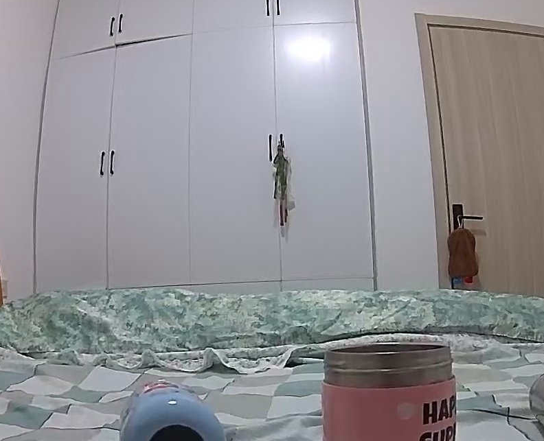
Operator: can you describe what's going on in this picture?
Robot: it's a low view across a bed in a bedroom, with a pink container with black lettering and a rounded light blue object up close. behind the bed is a tall white wardrobe with black handles and something green hanging from one of them. a light wood door is on the right with a brown item hanging on its handle.
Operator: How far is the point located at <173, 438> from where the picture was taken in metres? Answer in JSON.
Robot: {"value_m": 0.34}
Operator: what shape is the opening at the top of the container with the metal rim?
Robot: round
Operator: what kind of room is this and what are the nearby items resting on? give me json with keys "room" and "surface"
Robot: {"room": "bedroom", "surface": "bed with a checkered sheet"}
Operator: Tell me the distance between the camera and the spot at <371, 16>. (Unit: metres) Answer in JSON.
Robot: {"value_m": 2.58}
